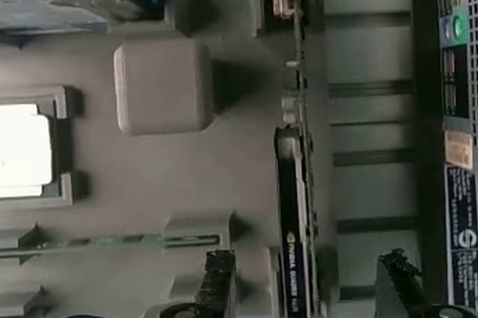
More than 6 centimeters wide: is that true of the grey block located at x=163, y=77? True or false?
false
